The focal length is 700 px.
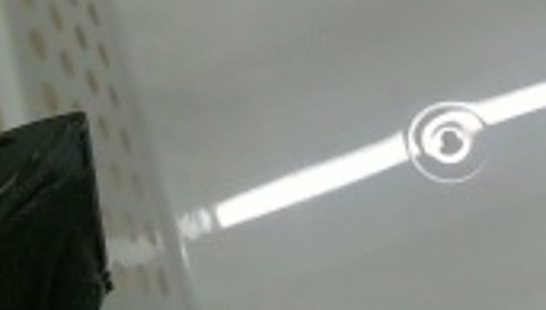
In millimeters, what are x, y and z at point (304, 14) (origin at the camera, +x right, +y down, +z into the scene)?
(12, -50, 245)

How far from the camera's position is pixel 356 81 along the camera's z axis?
236mm

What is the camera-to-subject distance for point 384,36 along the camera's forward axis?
0.24 metres

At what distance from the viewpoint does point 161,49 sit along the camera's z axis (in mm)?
251

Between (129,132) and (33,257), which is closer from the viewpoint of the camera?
(33,257)

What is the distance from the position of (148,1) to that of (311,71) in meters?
0.07

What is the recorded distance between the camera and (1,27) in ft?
0.56

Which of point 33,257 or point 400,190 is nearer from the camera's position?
point 33,257

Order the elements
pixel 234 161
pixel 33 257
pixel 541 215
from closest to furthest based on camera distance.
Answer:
pixel 33 257 < pixel 541 215 < pixel 234 161

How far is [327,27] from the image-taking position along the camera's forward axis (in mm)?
243

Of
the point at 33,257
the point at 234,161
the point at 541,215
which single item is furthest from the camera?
the point at 234,161

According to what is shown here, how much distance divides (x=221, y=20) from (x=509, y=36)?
0.333ft

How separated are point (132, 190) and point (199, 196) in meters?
0.03

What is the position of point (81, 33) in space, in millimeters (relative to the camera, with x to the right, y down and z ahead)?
(-57, -37, 217)

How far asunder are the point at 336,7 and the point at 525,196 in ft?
0.30

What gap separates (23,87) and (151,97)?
8.1 cm

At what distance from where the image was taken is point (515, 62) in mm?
229

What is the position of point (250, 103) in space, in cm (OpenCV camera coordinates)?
(-0.7, -1.8, 24.1)

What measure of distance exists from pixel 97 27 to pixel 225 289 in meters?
0.10

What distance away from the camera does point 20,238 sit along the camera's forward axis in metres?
0.08

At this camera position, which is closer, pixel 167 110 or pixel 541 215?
pixel 541 215

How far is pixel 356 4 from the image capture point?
9.56 inches

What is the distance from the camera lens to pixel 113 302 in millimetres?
175
